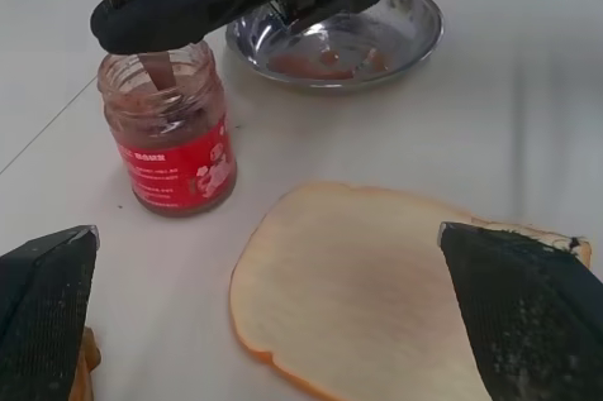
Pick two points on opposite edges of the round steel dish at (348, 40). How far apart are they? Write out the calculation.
Real size ~ 12.8 cm
Endpoints: (241, 59), (442, 24)
Size in the image = sqrt((442 - 241)**2 + (59 - 24)**2) = 204 px
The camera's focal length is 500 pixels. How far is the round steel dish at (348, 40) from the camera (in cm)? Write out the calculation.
Distance = focal length * real size / size in the image = 500 * 12.8 / 204 = 31.4 cm
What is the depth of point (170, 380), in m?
0.202
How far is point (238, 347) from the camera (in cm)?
20.8
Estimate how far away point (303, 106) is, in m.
0.308
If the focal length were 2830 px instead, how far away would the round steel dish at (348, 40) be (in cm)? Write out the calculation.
Distance = focal length * real size / size in the image = 2830 * 12.8 / 204 = 177.6 cm
